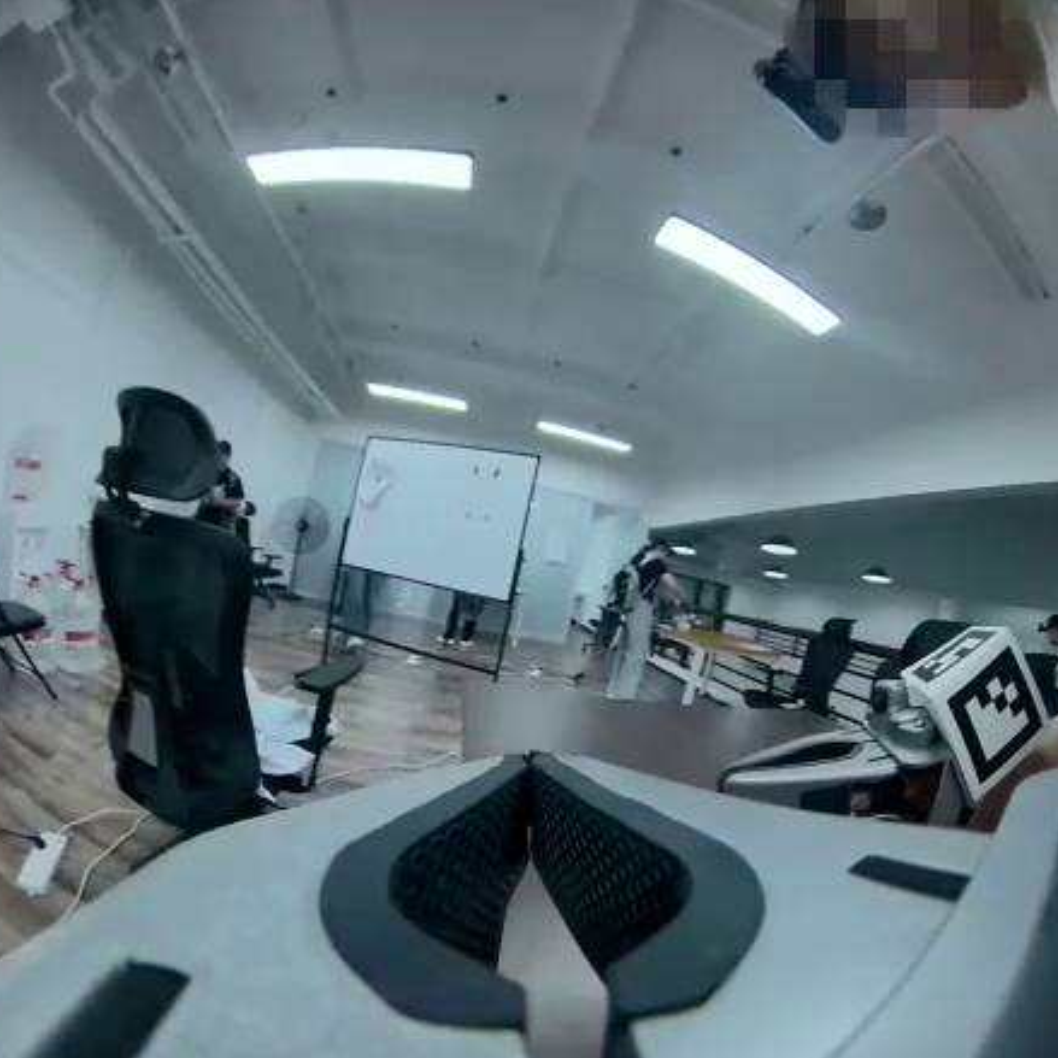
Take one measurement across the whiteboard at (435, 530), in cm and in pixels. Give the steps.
Real size ~ 85.4 cm
Edges: (424, 580), (454, 446)
Size in the image = sqrt((454 - 424)**2 + (580 - 446)**2) = 137 px
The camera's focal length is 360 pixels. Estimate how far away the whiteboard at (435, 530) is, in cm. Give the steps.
Distance = focal length * real size / size in the image = 360 * 85.4 / 137 = 224.4 cm
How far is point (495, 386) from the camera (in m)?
4.793
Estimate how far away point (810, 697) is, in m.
2.135
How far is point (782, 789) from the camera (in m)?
0.160
